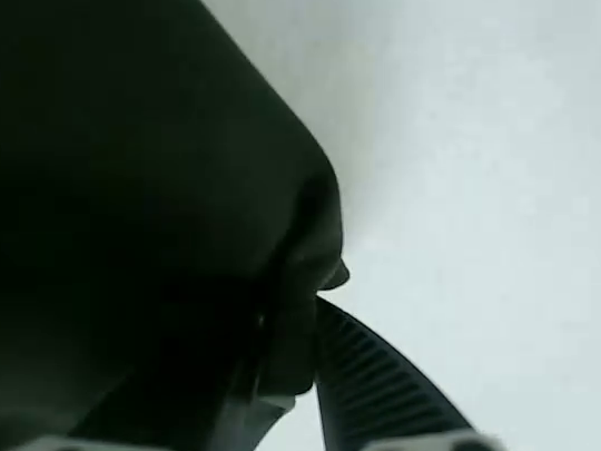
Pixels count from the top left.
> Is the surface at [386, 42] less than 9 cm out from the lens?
No.
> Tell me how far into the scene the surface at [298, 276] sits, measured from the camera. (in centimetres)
Somewhere near 13.0 cm.
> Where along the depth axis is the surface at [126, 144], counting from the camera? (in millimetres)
Maybe 124 mm.
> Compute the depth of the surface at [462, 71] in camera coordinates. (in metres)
Maybe 0.129 m.
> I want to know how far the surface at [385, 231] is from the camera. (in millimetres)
About 137 mm.
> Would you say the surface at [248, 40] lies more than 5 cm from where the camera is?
Yes.
